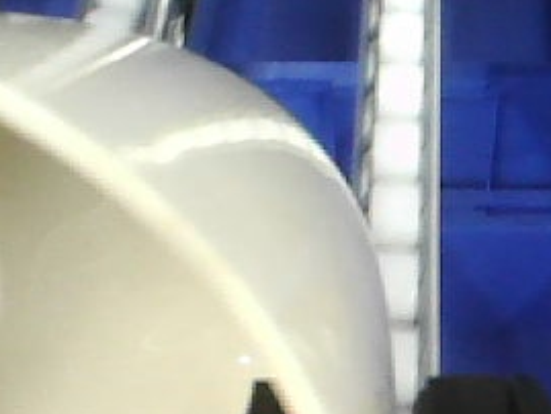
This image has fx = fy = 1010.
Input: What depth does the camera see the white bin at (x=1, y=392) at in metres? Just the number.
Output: 0.173
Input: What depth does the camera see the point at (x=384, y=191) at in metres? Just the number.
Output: 0.441
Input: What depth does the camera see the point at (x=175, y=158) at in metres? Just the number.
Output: 0.094
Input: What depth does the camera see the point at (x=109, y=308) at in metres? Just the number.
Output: 0.167
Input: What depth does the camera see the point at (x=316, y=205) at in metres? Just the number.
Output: 0.114
